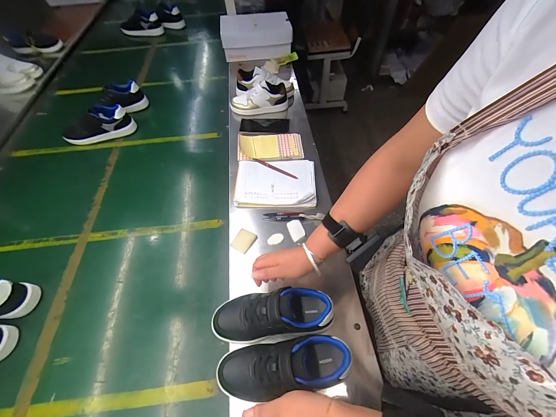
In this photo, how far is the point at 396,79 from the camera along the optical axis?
209.7cm

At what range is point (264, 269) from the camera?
0.427 metres

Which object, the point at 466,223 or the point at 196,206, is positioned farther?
the point at 196,206

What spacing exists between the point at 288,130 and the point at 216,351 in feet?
2.241

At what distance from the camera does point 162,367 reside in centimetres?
47.1

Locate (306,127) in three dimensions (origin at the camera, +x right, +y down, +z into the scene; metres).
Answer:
(0.089, -0.254, 0.777)

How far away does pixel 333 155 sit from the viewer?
1.614 m

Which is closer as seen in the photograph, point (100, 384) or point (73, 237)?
point (100, 384)

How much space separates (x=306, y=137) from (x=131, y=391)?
0.736 metres

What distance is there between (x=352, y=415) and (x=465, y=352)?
181 millimetres

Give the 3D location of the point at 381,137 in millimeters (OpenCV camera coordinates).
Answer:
(785, -539, 1864)

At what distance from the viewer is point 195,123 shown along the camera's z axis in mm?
872

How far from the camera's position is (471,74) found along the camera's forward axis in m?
0.227

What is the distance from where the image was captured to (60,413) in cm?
43.5

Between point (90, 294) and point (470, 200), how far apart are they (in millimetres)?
716

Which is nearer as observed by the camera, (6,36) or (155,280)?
(155,280)

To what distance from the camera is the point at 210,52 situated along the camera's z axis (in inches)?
46.48

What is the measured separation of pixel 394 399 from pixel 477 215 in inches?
10.67

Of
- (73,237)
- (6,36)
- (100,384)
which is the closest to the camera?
(100,384)

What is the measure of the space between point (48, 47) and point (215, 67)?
776 mm

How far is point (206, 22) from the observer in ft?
4.249

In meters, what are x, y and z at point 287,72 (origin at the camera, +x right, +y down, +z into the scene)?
(0.039, -0.574, 1.042)

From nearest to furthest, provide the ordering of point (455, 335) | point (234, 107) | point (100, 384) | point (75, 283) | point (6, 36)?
point (455, 335)
point (100, 384)
point (75, 283)
point (234, 107)
point (6, 36)
